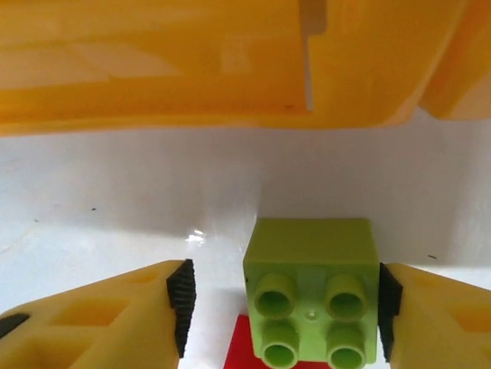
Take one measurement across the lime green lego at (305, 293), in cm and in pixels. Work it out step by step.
True size ≈ 3.1 cm
Endpoints: (246, 293), (377, 293)
Apparent size = 377 - 246 = 131 px
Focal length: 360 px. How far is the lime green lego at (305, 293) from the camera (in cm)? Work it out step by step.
Depth = focal length × true size / apparent size = 360 × 3.1 / 131 = 8.5 cm
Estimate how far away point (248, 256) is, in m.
0.08
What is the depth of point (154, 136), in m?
0.10
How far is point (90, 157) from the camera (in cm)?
10.1
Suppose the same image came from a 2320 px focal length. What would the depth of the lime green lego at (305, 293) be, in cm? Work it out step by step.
Depth = focal length × true size / apparent size = 2320 × 3.1 / 131 = 54.9 cm
